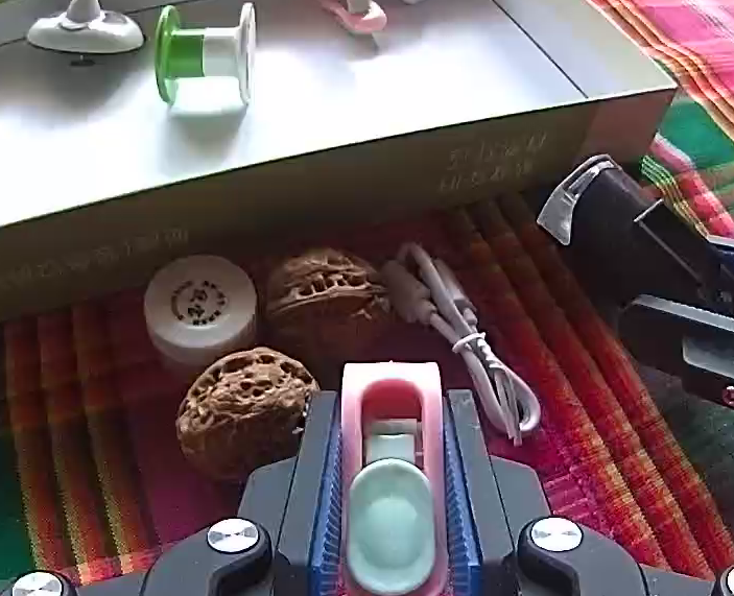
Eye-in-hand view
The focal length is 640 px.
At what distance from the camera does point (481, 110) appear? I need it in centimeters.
Approximately 22 centimeters.

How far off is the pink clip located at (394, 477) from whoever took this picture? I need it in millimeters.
It's about 101 millimeters away.

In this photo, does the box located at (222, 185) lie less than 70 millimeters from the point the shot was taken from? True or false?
False.

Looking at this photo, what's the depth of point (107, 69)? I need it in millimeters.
Roughly 217 millimeters.

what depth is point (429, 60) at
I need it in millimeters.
Depth: 235 millimeters.

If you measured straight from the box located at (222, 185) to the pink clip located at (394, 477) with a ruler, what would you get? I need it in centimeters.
Estimated: 8 centimeters.

